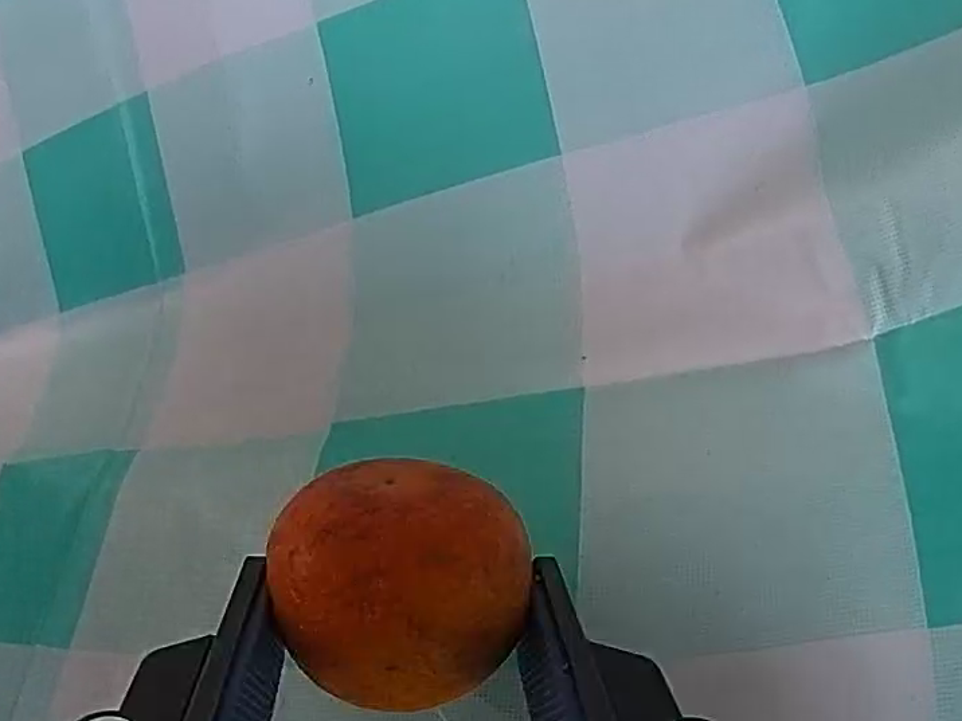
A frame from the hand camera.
Q: what is distance of the round orange at (397,565) to the camera
Roughly is fine.
A: That's 103 mm.
Q: Can you estimate how wide the round orange at (397,565) actually is? Roughly is fine.
A: 35 mm wide.
